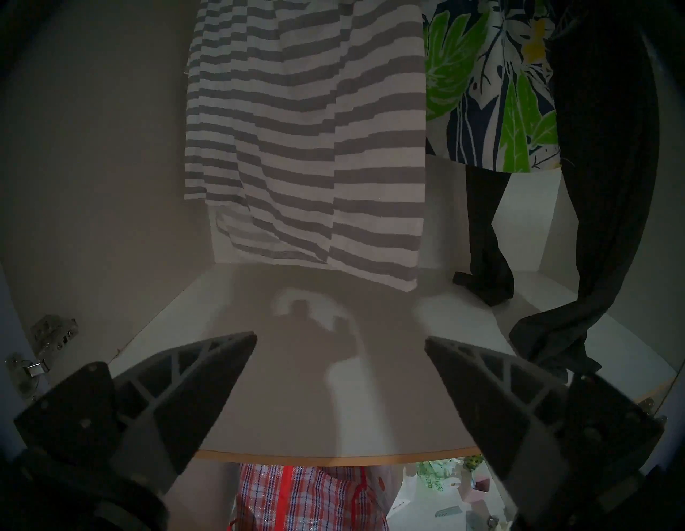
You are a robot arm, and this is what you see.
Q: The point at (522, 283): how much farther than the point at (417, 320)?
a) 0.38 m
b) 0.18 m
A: b) 0.18 m
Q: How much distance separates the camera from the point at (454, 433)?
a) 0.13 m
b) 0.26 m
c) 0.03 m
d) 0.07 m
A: b) 0.26 m
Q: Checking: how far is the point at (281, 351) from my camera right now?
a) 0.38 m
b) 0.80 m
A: a) 0.38 m
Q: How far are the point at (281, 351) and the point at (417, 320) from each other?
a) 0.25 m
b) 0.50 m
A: a) 0.25 m
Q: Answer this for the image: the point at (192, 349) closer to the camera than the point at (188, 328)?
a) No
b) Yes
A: b) Yes
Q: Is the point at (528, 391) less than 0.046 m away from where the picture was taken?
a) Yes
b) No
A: b) No
